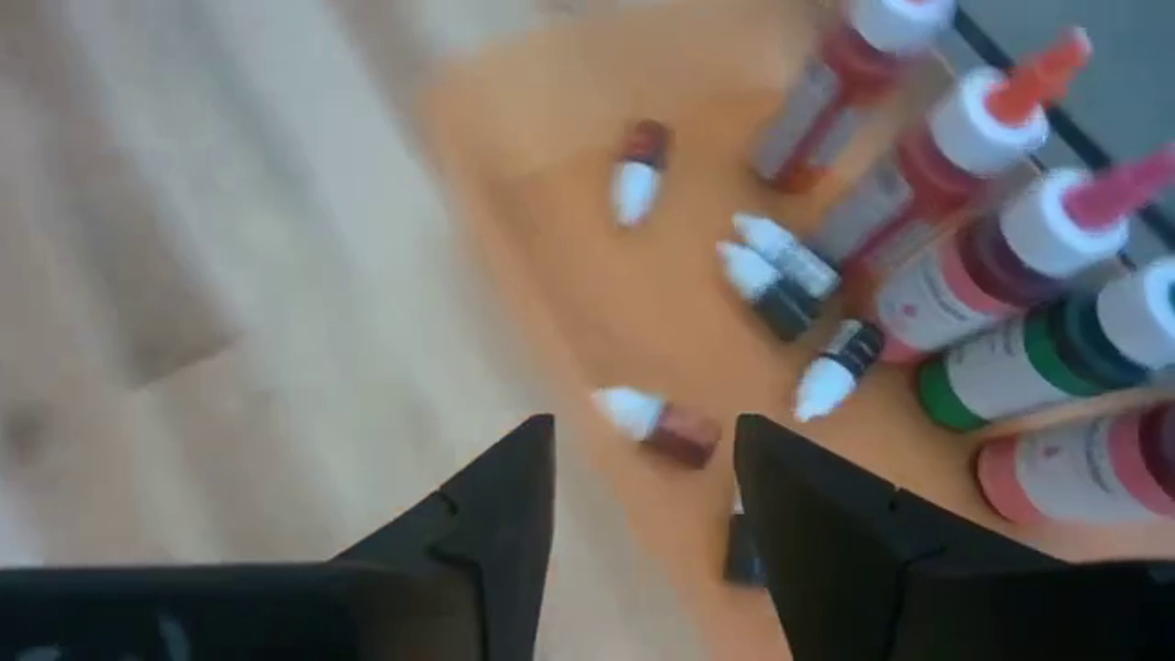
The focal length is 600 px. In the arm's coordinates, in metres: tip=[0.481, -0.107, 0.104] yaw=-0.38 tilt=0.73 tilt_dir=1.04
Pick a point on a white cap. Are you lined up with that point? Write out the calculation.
White cap: at (981, 144)
Spot straight below the gripper: (576, 495)
Gap right in the image ≈ 0.110 m
Gap up in the image ≈ 0.094 m
Image right, in the arm's axes = (cos(yaw), sin(yaw)) = (cos(-0.38), sin(-0.38)) = (0.929, -0.371)
Image up, in the arm's axes = (-sin(yaw), cos(yaw)) = (0.371, 0.929)
Move = gap right × image right + gap up × image up = 0.110 × (0.929, -0.371) + 0.094 × (0.371, 0.929) = (0.137, 0.047) m
New position = tip + move = (0.481, -0.107) + (0.137, 0.047) = (0.618, -0.060) m
Length of the move = √(0.137² + 0.047²) = 0.145 m
Lined up (within 0.02 m)? 0.145 ≥ 0.02, so no
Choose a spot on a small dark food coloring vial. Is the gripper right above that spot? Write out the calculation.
Small dark food coloring vial: at (850, 355)
Spot straight below the gripper: (576, 495)
Gap right in the image ≈ 0.103 m
Gap up in the image ≈ 0.052 m
Image right, in the arm's axes = (cos(yaw), sin(yaw)) = (cos(-0.38), sin(-0.38)) = (0.929, -0.371)
Image up, in the arm's axes = (-sin(yaw), cos(yaw)) = (0.371, 0.929)
Move = gap right × image right + gap up × image up = 0.103 × (0.929, -0.371) + 0.052 × (0.371, 0.929) = (0.115, 0.010) m
New position = tip + move = (0.481, -0.107) + (0.115, 0.010) = (0.596, -0.097) m
Length of the move = √(0.115² + 0.010²) = 0.115 m
Lined up (within 0.02 m)? 0.115 ≥ 0.02, so no
